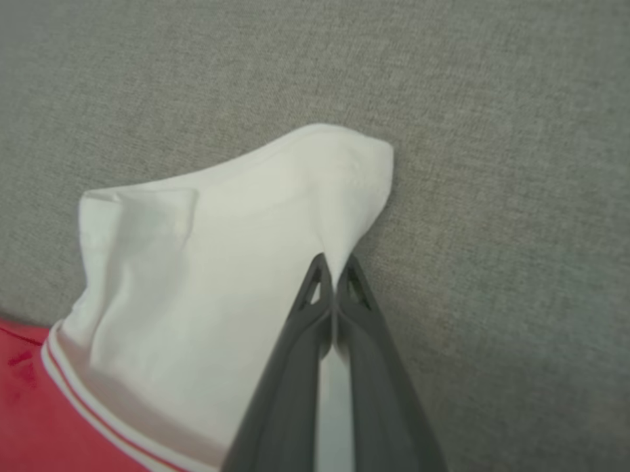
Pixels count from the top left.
[INFO] the white sleeve @ [198, 263] depth estimate: 12 cm
[INFO] sensor-to-spot at [364, 273] distance: 10 cm
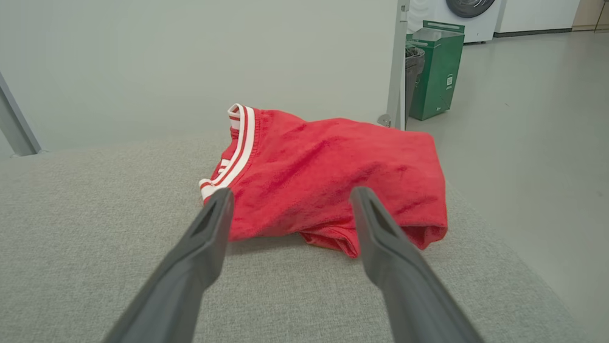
[INFO] the garment @ [323, 173] depth estimate: 23 cm
[INFO] sensor-to-spot at [248, 183] distance: 24 cm
